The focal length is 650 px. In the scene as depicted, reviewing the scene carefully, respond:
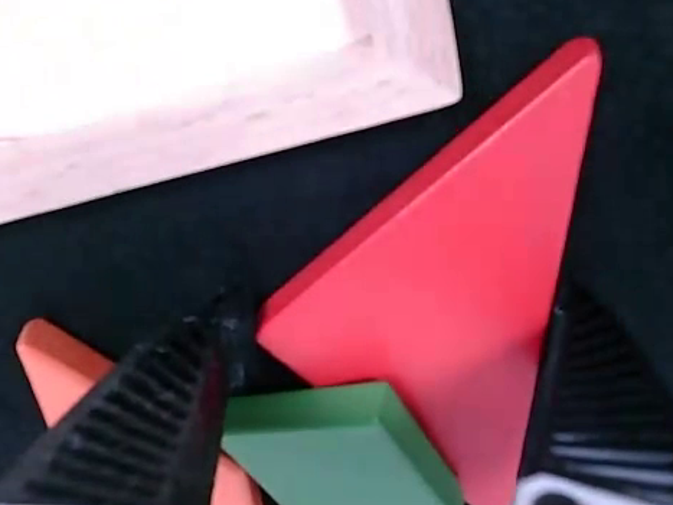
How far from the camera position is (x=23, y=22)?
0.306 feet

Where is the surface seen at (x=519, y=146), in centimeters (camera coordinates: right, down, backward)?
(2.8, -1.6, -9.9)

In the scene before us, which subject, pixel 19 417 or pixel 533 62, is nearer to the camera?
pixel 533 62

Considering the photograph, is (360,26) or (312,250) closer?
(360,26)

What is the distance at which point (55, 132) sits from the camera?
102 millimetres

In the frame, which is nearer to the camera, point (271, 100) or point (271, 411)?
point (271, 100)

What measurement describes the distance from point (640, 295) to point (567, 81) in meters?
0.049

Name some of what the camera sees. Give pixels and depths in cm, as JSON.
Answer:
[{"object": "red triangle", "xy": [464, 269], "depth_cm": 11.0}, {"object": "green square", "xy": [343, 452], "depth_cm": 11.8}]

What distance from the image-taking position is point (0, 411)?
13.5cm

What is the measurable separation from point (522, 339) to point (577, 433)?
0.029 meters

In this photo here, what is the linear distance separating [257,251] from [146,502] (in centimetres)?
4.7

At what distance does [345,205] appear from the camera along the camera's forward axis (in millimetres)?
112

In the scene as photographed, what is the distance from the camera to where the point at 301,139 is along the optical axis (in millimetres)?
97

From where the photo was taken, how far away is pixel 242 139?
0.322 ft

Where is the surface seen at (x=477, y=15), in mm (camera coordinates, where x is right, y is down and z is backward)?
(21, -35, -96)

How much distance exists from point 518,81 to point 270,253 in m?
0.050

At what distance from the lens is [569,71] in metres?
0.094

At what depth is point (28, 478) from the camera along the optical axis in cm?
8.2
